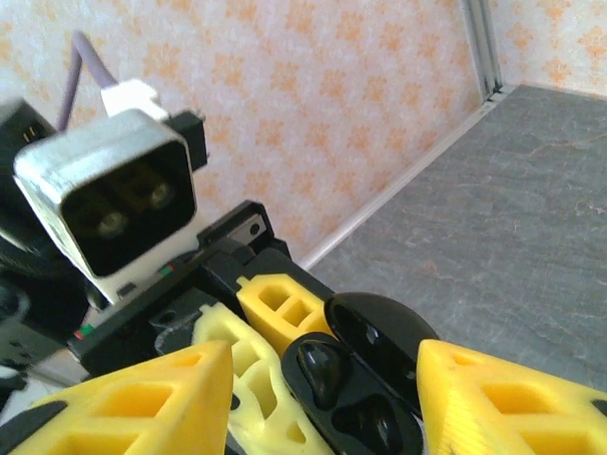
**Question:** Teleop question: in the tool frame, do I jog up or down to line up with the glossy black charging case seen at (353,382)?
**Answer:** down

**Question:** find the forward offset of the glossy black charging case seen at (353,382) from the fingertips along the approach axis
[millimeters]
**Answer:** approximately 13 mm

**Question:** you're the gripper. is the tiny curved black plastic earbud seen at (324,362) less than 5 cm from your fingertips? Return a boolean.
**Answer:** true

